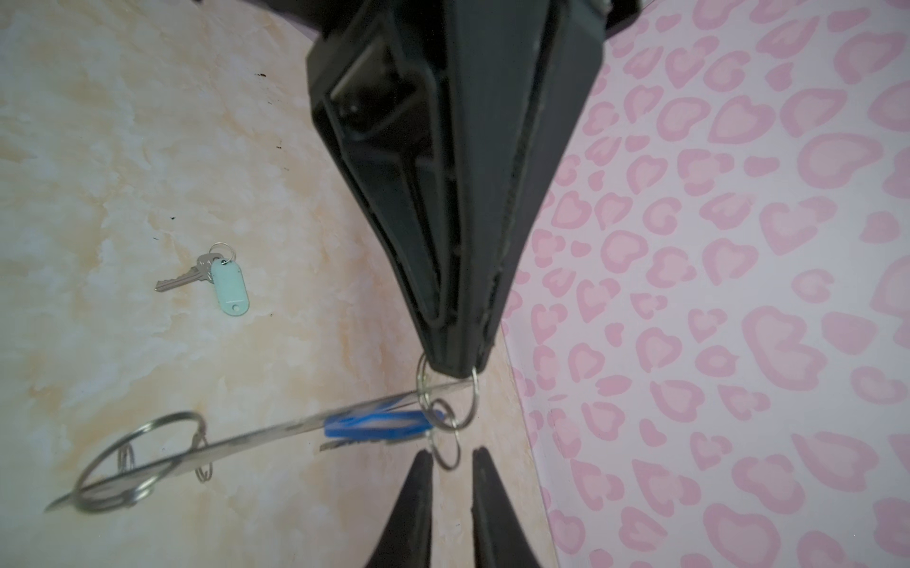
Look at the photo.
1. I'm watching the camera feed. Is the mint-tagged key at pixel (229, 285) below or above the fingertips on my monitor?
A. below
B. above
B
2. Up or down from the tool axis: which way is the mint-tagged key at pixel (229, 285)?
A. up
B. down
B
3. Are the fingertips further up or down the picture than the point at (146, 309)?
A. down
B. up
A
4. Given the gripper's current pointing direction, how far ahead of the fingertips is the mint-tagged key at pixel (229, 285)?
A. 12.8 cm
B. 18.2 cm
B
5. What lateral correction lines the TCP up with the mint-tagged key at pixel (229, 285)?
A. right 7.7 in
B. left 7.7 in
B
